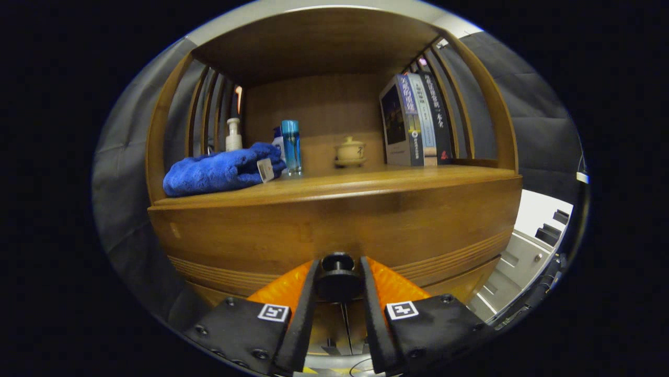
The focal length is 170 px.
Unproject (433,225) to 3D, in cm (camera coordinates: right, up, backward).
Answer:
(9.4, -3.5, -15.0)

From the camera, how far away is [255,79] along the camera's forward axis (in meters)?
0.38

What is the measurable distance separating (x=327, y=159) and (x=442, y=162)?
1.043 feet

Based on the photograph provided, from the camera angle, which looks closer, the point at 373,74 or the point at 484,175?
the point at 484,175

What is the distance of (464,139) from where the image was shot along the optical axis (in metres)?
0.26

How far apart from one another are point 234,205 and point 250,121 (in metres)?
0.48

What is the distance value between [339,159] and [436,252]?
13.24 inches

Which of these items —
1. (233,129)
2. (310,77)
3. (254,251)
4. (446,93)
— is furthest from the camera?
(310,77)

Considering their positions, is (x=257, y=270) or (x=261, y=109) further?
(x=261, y=109)

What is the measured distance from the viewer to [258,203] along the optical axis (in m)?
0.14

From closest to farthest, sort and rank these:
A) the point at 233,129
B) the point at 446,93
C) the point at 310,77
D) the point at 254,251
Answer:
the point at 254,251
the point at 446,93
the point at 233,129
the point at 310,77

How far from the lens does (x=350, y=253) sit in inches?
5.88

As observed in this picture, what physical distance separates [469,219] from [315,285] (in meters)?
0.18

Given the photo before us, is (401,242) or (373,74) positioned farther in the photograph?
(373,74)

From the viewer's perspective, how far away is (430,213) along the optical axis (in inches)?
5.80

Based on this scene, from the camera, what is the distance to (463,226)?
0.15 m

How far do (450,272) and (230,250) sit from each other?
0.25 m

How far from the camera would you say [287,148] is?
15.24 inches

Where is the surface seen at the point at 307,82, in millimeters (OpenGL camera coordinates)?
(-106, 428, -444)

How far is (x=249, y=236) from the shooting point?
0.462ft

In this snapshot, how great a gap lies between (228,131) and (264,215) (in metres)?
0.38

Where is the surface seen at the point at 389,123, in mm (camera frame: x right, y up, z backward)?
(133, 219, -403)

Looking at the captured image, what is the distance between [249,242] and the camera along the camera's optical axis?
0.14m
